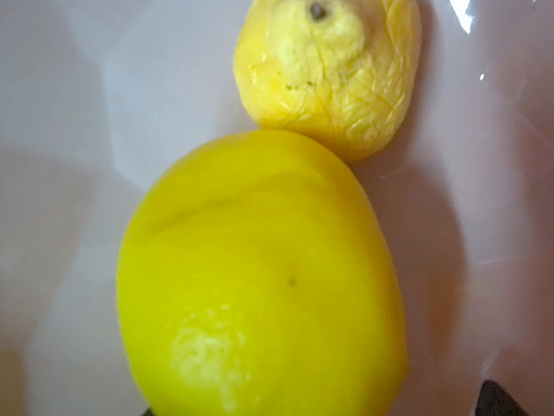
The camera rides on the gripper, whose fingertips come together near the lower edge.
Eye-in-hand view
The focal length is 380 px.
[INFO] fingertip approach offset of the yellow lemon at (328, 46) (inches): 1.8
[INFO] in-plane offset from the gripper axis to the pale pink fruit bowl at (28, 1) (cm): left 9.6, up 8.4
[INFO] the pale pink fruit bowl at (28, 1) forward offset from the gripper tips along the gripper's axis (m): 0.065
